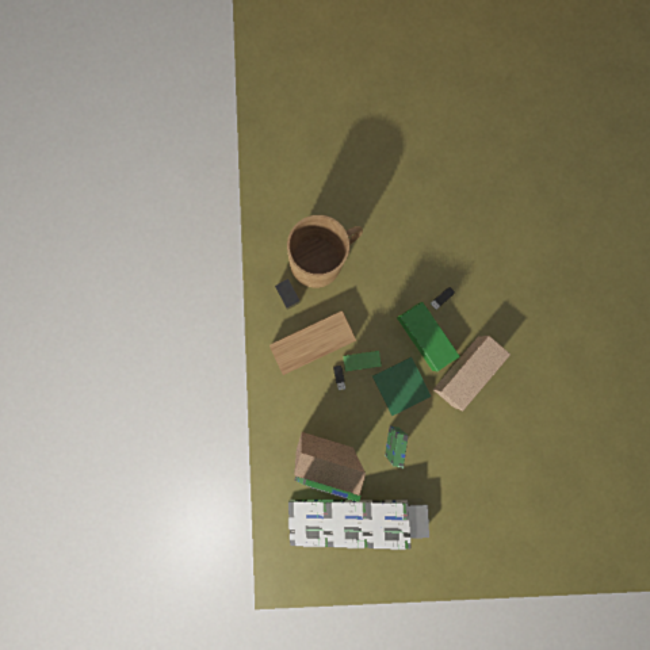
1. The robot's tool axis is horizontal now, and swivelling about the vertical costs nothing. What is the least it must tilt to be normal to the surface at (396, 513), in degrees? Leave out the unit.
80
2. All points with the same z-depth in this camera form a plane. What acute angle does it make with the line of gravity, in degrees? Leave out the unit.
86
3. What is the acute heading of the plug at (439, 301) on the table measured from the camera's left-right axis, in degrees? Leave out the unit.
41
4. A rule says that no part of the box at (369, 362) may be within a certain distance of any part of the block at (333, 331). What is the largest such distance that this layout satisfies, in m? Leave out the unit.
0.015
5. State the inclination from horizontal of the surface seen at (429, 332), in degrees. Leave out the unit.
0
